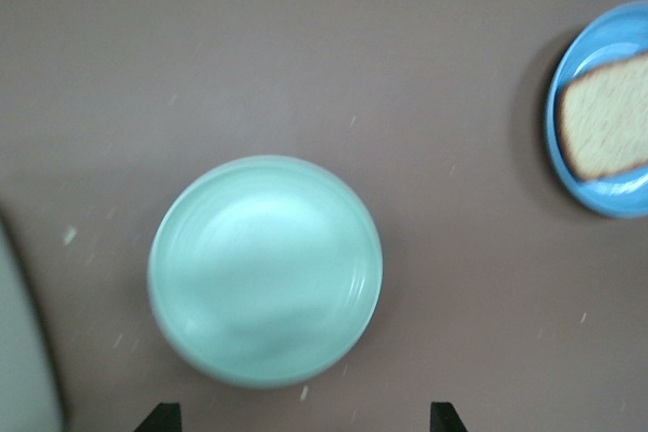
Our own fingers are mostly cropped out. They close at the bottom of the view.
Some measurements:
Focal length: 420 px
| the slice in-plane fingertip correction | 28.7 cm to the right and 17.8 cm up |
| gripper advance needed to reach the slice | 26.2 cm |
